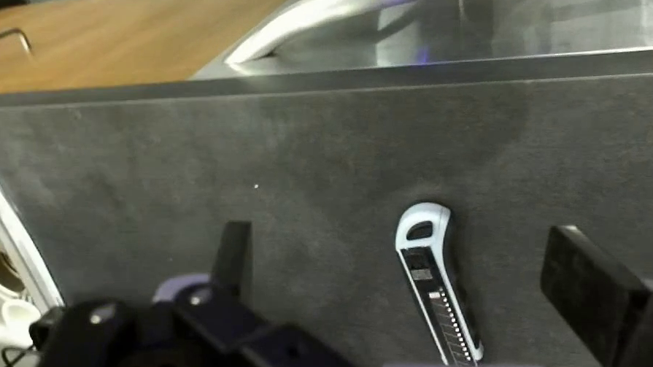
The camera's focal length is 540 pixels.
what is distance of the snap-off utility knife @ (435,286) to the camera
Close to 37.1cm.
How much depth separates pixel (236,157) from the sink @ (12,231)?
Approximately 12.2cm.
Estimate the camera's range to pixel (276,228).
41.1cm, roughly.
